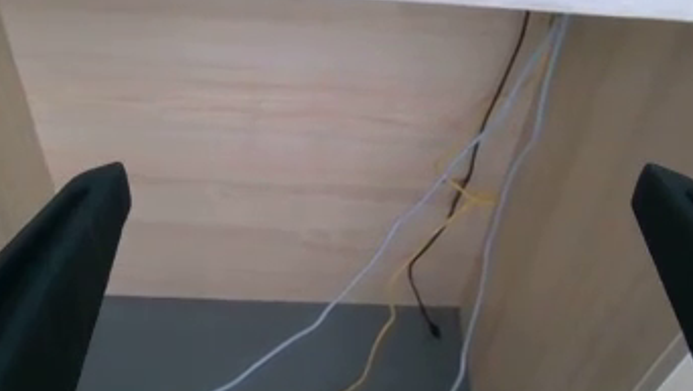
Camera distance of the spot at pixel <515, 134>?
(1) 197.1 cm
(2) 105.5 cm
2

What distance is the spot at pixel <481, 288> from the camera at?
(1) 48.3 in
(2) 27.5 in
1

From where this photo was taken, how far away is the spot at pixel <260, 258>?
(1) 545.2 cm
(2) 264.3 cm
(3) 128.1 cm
3

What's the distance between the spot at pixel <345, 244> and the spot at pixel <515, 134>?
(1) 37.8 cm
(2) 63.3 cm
1

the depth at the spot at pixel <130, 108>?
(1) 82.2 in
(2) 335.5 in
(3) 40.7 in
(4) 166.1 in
3

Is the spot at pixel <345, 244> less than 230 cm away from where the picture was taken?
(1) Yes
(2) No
1

